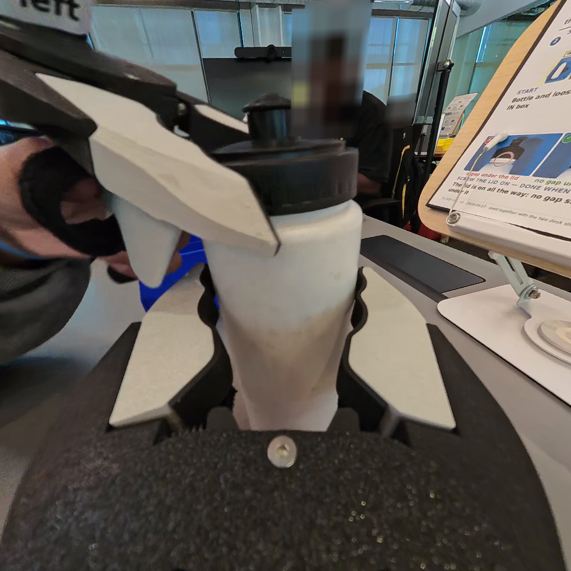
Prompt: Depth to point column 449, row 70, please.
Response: About 75.8 cm

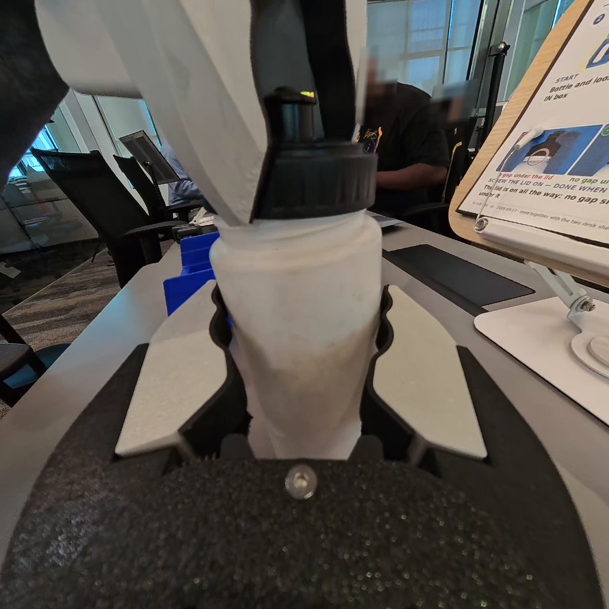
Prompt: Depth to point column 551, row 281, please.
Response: About 26.7 cm

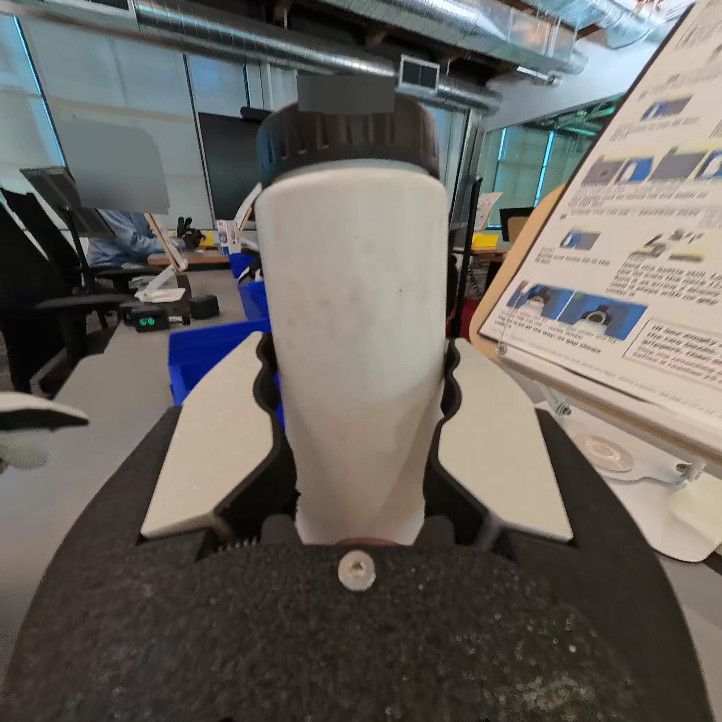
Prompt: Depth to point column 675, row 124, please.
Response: About 30.1 cm

